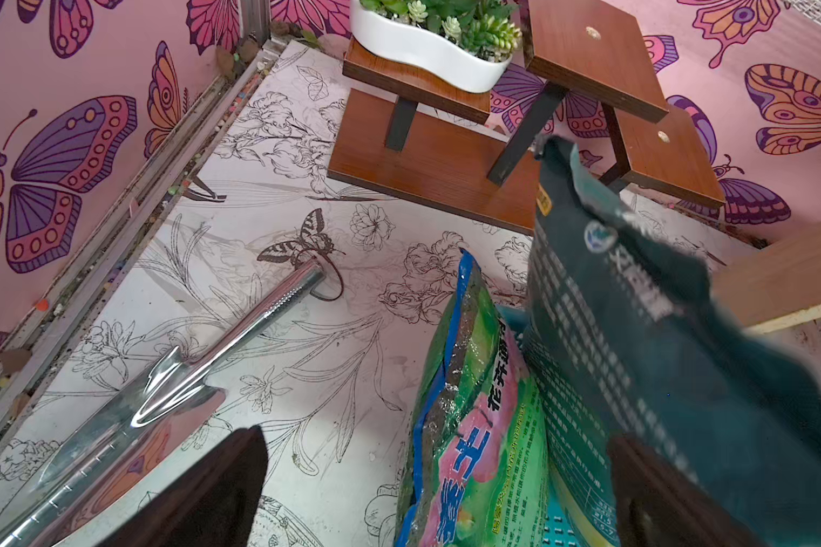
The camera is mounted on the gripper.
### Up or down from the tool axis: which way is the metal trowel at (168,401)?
Down.

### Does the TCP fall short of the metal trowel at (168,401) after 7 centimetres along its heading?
Yes.

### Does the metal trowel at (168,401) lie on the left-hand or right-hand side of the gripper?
Left.

